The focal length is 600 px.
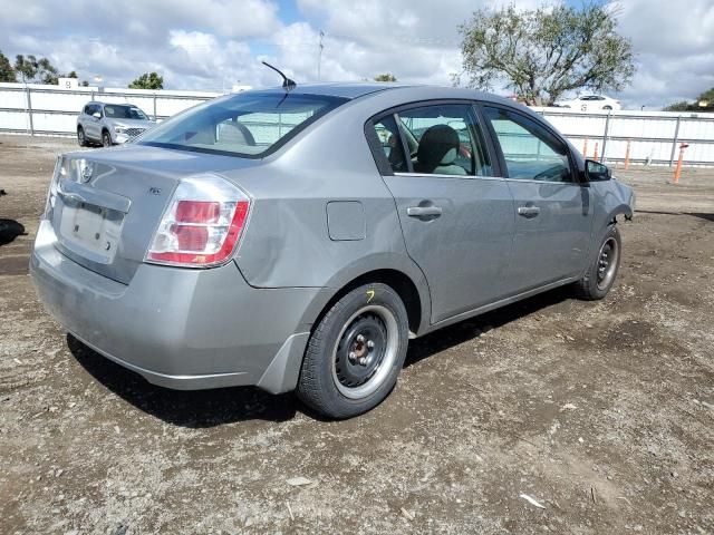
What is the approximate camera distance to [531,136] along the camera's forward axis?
4.32m

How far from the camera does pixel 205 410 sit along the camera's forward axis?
3.10 meters

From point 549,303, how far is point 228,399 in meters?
3.13

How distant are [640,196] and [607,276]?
394 inches

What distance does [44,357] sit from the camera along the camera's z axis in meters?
3.58

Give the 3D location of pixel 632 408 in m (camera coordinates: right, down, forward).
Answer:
(1.55, 0.80, 3.37)

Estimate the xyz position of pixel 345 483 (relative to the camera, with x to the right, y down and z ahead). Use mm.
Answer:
(-50, 926, 2562)

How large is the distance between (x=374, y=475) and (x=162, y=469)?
920 millimetres

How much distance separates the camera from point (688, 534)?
7.72 feet

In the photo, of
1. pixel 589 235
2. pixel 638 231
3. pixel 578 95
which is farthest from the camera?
pixel 578 95

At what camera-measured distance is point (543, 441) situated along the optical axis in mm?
2975

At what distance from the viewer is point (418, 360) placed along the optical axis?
3.88m

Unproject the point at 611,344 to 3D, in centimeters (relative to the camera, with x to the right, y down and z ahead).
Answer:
(185, 56, 434)

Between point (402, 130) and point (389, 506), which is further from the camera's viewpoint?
point (402, 130)

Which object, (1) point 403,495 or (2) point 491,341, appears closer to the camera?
(1) point 403,495

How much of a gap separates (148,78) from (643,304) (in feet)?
206

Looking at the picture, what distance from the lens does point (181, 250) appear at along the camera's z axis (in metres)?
2.38

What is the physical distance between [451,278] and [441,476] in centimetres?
116

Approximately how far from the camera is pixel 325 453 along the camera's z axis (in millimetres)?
2777

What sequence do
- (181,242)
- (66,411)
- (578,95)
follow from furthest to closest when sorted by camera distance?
(578,95), (66,411), (181,242)

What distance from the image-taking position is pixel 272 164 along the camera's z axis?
263 centimetres

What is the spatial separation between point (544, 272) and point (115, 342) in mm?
2949

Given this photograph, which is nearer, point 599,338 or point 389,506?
point 389,506
